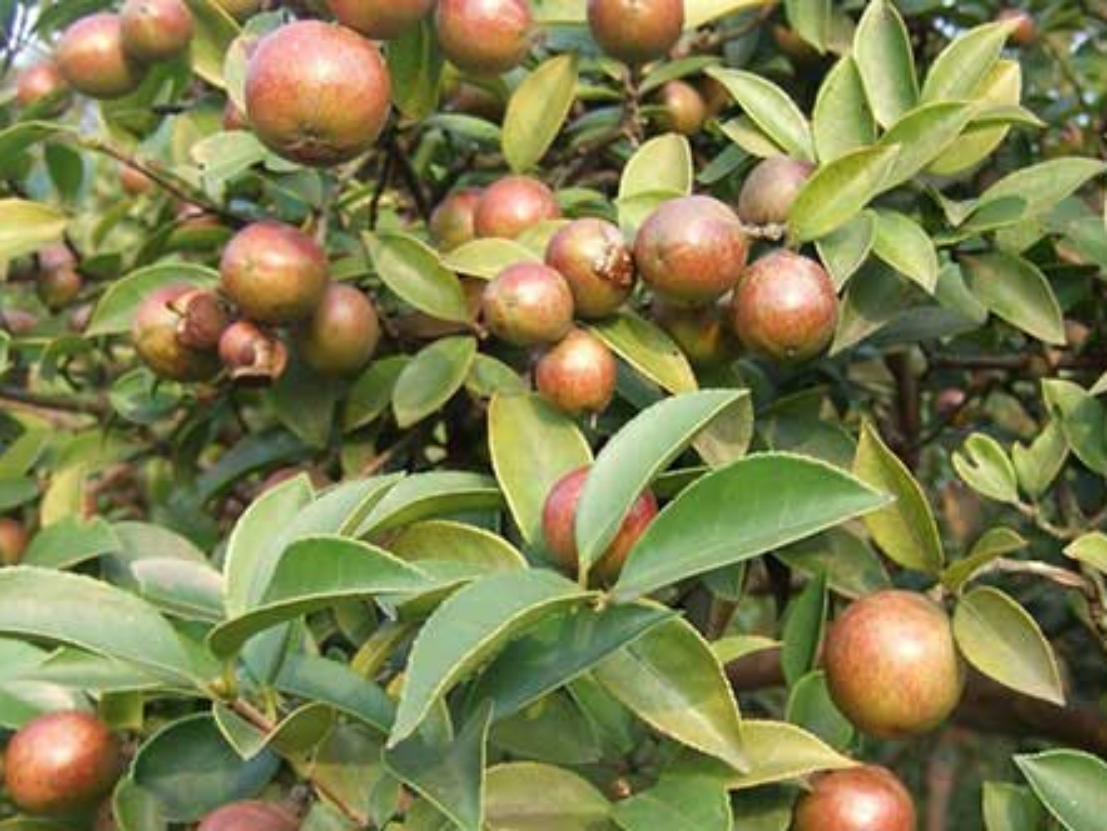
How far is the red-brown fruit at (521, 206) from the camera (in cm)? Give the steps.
Edge pixels: (473, 212), (560, 212)
Real span ≈ 2.6 cm
Span in the image = 560 - 473 = 87 px
Focal length ≈ 2130 px
Distance = focal length * real span / span in the image = 2130 * 2.6 / 87 = 63.7 cm
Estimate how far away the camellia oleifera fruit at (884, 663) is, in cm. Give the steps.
Edge pixels: (893, 589), (893, 737)
Real span ≈ 3.7 cm
Span in the image = 737 - 589 = 148 px
Distance = focal length * real span / span in the image = 2130 * 3.7 / 148 = 53.2 cm
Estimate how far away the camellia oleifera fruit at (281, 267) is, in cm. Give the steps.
Edge pixels: (218, 271), (330, 271)
Real span ≈ 3.2 cm
Span in the image = 330 - 218 = 112 px
Distance = focal length * real span / span in the image = 2130 * 3.2 / 112 = 60.9 cm
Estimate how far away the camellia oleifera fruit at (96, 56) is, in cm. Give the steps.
Edge pixels: (79, 19), (112, 99)
Real span ≈ 2.8 cm
Span in the image = sqrt((112 - 79)^2 + (99 - 19)^2) = 87 px
Distance = focal length * real span / span in the image = 2130 * 2.8 / 87 = 68.6 cm
